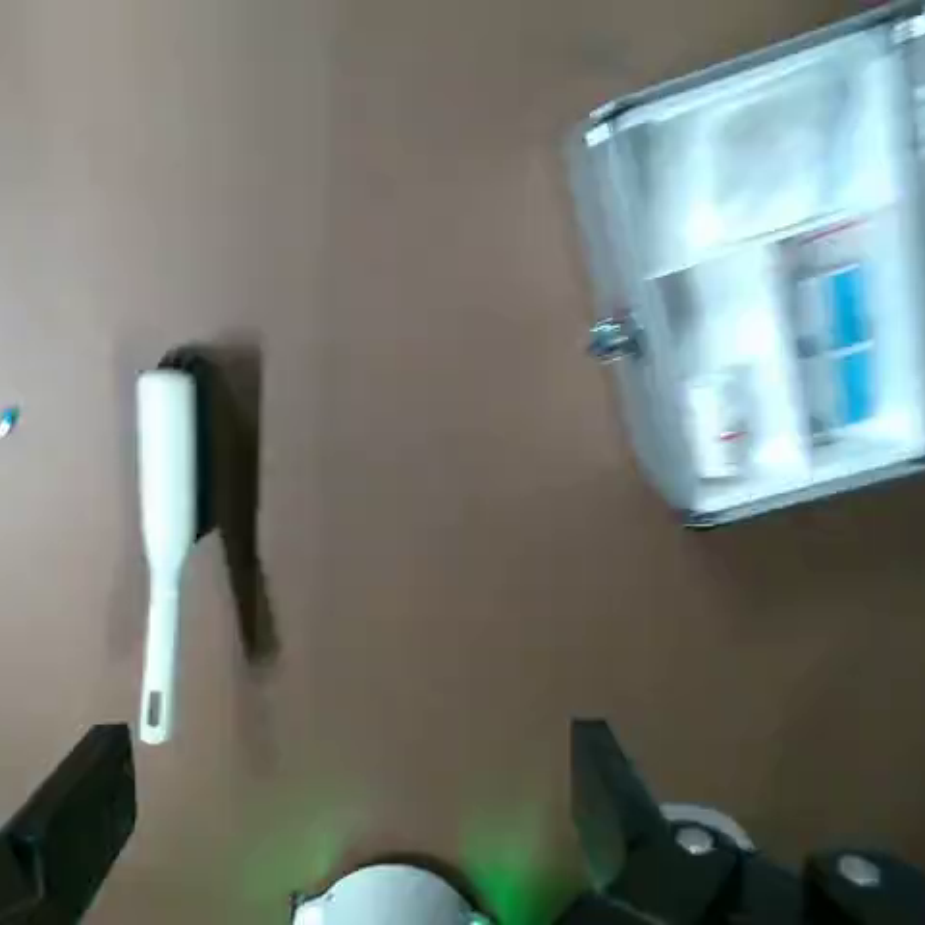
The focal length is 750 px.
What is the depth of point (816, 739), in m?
0.619
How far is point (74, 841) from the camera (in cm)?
11.5
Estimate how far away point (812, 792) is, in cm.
63.6
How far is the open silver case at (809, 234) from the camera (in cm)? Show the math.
Physical span: about 25.1 cm
Opposite edges: (784, 41), (844, 490)
Span in the image = sqrt((844 - 784)^2 + (490 - 41)^2) = 453 px
Depth = focal length * physical span / span in the image = 750 * 25.1 / 453 = 41.6 cm
